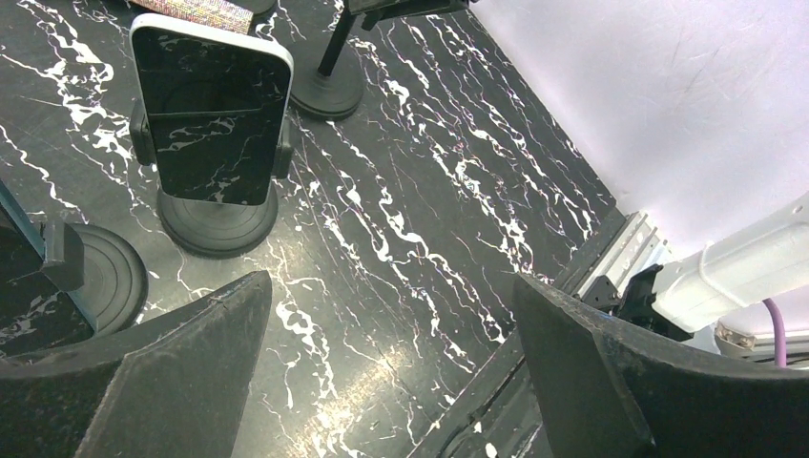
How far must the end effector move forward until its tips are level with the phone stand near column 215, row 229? 175 millimeters
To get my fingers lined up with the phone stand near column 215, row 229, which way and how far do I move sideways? 175 millimeters to the left
